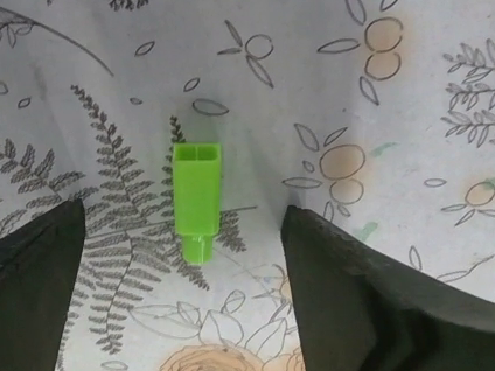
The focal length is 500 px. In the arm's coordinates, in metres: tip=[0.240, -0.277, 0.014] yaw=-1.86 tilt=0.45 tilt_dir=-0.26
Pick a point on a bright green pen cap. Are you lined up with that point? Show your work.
Bright green pen cap: at (196, 156)
Going straight down, the gripper lands at: (179, 220)
Error right in the image ≈ 0.005 m
Error up in the image ≈ 0.022 m
Image right, in the arm's axes = (cos(yaw), sin(yaw)) = (cos(-1.86), sin(-1.86)) = (-0.285, -0.958)
Image up, in the arm's axes = (-sin(yaw), cos(yaw)) = (0.958, -0.285)
Move = error right × image right + error up × image up = 0.005 × (-0.285, -0.958) + 0.022 × (0.958, -0.285) = (0.020, -0.011) m
Target = tip + move = (0.240, -0.277) + (0.020, -0.011) = (0.260, -0.288) m
Length of the move = √(0.020² + (-0.011)²) = 0.023 m
Lined up (within 0.02 m)? 0.023 ≥ 0.02, so no
